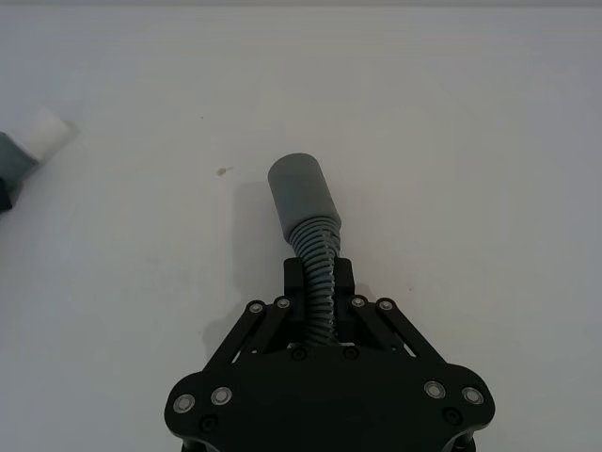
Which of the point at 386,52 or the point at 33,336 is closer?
the point at 33,336

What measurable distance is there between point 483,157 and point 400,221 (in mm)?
70

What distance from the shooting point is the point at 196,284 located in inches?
8.09

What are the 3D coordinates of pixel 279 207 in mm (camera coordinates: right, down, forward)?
(-12, -9, 188)

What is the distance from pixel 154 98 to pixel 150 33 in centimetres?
7.5

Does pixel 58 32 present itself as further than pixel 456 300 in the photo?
Yes

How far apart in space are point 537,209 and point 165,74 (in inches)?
10.69

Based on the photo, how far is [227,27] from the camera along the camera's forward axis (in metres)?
0.30

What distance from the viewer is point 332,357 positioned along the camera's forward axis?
0.377 feet

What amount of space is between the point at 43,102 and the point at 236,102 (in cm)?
15.1

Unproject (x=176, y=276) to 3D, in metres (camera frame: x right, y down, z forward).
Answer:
(-0.072, 0.029, 0.209)

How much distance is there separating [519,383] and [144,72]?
1.037 feet

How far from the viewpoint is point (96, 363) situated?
0.19m

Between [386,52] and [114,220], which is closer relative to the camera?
[114,220]

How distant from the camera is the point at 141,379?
18.5 cm

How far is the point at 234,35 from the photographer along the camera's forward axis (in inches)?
11.59

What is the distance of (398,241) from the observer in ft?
0.68

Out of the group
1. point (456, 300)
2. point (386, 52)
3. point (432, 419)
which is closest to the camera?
point (432, 419)

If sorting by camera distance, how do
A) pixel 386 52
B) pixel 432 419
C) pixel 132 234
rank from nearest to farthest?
1. pixel 432 419
2. pixel 132 234
3. pixel 386 52

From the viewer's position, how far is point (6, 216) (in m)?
0.24

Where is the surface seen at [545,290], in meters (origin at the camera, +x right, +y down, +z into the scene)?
(0.124, 0.033, 0.187)

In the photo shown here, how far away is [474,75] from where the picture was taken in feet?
0.84

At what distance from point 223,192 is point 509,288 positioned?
0.558 feet
